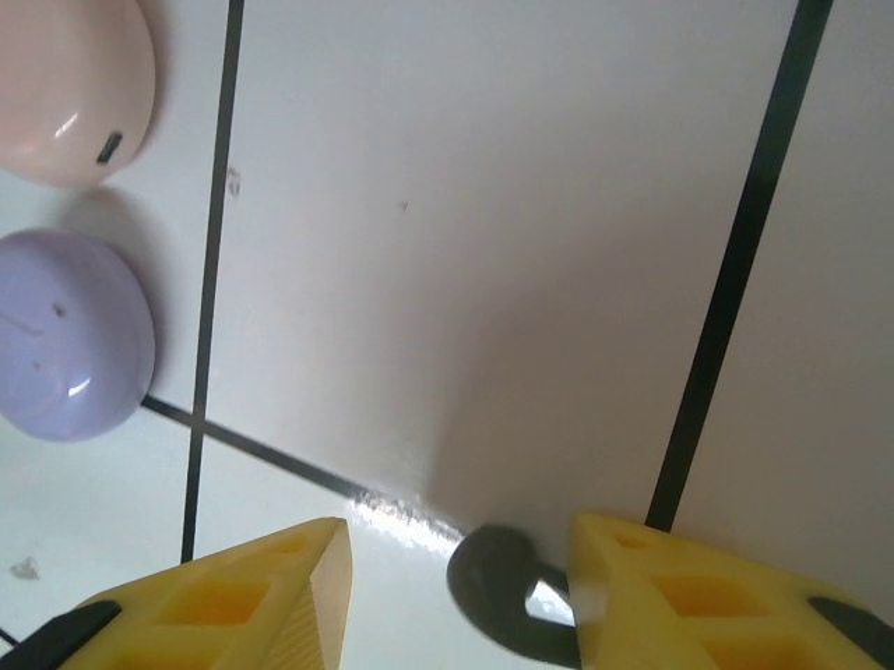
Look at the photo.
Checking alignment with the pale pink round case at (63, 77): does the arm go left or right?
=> left
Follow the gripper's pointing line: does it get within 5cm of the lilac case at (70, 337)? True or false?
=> false
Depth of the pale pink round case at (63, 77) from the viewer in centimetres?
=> 10.7cm
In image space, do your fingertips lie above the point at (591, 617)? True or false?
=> true
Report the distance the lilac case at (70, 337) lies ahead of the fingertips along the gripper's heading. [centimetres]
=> 3.4cm
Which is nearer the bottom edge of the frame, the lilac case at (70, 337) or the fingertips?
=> the fingertips
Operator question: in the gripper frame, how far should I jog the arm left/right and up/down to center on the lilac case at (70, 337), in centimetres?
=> 8.1cm left, 2.2cm up
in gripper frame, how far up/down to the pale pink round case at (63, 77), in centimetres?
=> 7.1cm up
